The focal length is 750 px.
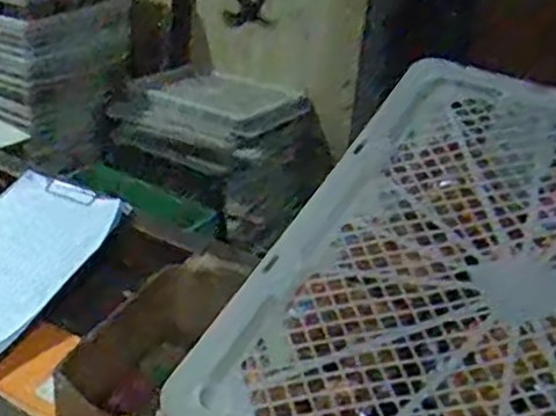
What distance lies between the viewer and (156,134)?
2416 mm

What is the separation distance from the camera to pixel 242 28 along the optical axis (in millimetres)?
2722

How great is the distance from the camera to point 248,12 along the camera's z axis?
261.6 cm

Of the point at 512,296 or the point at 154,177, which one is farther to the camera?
the point at 154,177

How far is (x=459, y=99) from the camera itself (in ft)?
2.595

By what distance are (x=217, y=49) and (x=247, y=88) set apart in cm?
27.4

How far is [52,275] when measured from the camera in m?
1.097

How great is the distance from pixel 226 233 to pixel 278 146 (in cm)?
32.8

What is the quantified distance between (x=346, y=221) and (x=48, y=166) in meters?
1.959

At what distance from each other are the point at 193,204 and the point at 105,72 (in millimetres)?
529

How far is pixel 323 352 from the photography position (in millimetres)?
575

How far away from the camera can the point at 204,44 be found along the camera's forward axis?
2890 mm

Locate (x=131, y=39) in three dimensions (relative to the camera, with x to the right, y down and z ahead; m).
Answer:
(-0.536, -0.622, 2.689)

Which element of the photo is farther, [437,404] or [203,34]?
[203,34]

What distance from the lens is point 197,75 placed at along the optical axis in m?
2.684

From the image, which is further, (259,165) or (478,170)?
(259,165)

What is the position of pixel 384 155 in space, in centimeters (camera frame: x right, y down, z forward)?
(9.6, -4.9, 72.2)

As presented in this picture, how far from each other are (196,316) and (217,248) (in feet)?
4.974

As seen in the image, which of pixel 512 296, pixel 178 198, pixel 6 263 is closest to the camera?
pixel 512 296

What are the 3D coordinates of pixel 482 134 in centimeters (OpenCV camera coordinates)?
(19.0, -7.1, 75.7)

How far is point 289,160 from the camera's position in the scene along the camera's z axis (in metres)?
2.458

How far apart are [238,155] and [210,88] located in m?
0.364

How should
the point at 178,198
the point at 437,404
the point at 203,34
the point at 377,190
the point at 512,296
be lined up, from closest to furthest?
the point at 437,404
the point at 512,296
the point at 377,190
the point at 178,198
the point at 203,34
